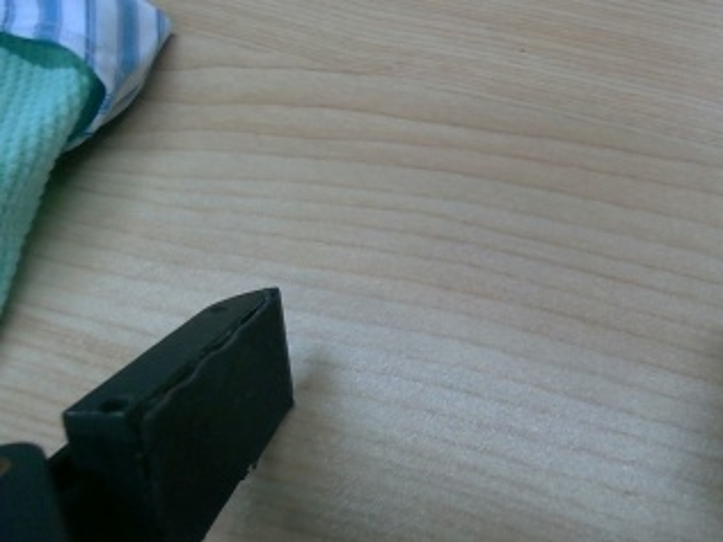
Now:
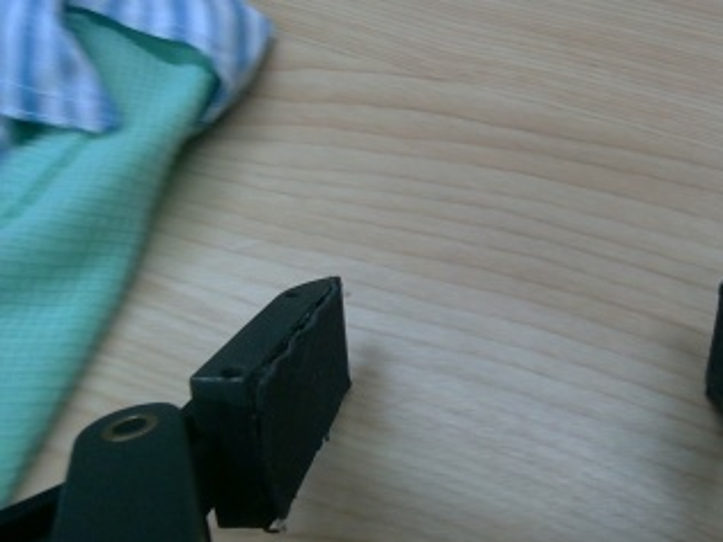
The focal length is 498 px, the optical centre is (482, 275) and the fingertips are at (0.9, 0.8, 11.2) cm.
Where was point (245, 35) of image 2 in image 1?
[134, 32]
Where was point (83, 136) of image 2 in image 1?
out of view
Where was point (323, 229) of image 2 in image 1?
[231, 246]
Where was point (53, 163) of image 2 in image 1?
out of view
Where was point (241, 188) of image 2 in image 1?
[135, 204]
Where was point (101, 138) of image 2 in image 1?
out of view
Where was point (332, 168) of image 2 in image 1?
[240, 176]
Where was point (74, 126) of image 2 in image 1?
out of view
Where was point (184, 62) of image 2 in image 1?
[57, 64]
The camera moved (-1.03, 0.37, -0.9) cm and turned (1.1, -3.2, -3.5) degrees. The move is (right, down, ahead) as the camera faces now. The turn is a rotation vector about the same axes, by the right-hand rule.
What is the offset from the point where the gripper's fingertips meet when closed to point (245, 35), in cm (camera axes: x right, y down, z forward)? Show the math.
Match in image 1: (134, 32)
Lens distortion: small
Without the rotation = (134, 32) rotated by (-1.1, 3.2, 3.5) degrees = (191, 33)
Disparity in x = 191 − 245 = -54 px
Pixels from centre = 191 − 482 = -291 px
Depth = (focal length × move right − pixels from centre × move ahead) / disparity = (498 × (-1.03) − (-291) × (-0.9)) / (-54) = (-512.94 − 261.9) / (-54) = -774.84 / (-54) = 14.3 cm
Right of the camera = (x − centre x) × depth / focal length = (245 − 482) × 14.3 / 498 = -6.8 cm
Down from the camera = (y − centre y) × depth / focal length = (35 − 275) × 14.3 / 498 = -6.9 cm
From the fingertips = (right, down, depth) − fingertips = (-6.8, -6.9, 14.3) − (0.9, 0.8, 11.2) = (-7.7, -7.7, 3.1) cm
Between the fingers? no
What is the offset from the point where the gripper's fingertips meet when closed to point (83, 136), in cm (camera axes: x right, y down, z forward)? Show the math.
Match in image 1: out of view, so can't triangulate
Estimated depth ≈ 12.5 cm
Right of the camera = (x − centre x) × depth / focal length = (83 − 482) × 12.5 / 498 = -10.0 cm
Down from the camera = (y − centre y) × depth / focal length = (136 − 275) × 12.5 / 498 = -3.5 cm
From the fingertips = (right, down, depth) − fingertips = (-10.0, -3.5, 12.5) − (0.9, 0.8, 11.2) = (-10.9, -4.3, 1.3) cm
Between the fingers? no
